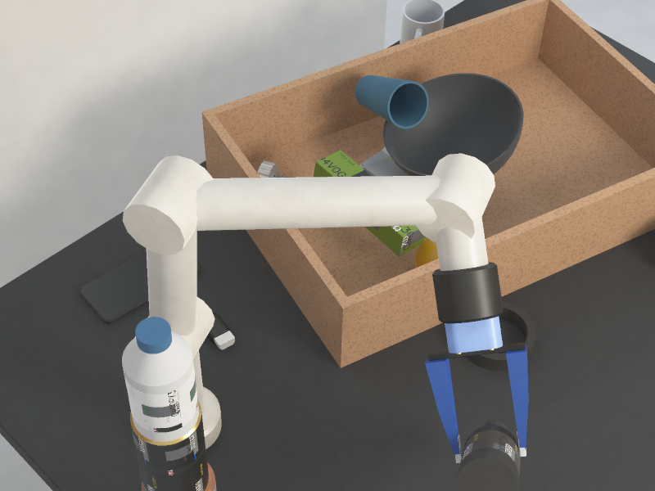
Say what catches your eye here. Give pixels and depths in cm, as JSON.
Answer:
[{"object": "bowl", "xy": [459, 124], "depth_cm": 172.4}, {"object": "bottle", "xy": [160, 381], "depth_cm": 100.3}]

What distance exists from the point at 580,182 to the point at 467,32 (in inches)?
11.31

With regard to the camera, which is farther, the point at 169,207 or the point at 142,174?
the point at 142,174

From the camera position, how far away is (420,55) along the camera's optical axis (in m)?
1.767

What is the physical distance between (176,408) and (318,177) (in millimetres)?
279

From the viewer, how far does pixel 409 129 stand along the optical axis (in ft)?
5.614

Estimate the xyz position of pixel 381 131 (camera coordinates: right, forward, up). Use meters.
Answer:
(0.082, 1.792, 0.174)

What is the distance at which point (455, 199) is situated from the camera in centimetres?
117.1

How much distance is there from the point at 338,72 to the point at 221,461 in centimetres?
60.7

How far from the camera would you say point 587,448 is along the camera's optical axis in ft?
4.670

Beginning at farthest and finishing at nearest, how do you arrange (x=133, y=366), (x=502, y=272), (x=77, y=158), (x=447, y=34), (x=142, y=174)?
(x=142, y=174), (x=77, y=158), (x=447, y=34), (x=502, y=272), (x=133, y=366)

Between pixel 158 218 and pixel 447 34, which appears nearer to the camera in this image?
pixel 158 218

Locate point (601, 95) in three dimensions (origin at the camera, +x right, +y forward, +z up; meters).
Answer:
(0.418, 1.797, 0.229)

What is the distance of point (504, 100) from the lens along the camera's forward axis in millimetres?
1672

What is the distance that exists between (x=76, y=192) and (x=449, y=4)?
4.426 feet

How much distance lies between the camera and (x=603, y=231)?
1599 mm

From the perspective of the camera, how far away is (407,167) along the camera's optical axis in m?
1.669

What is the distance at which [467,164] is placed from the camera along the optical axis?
1205 mm
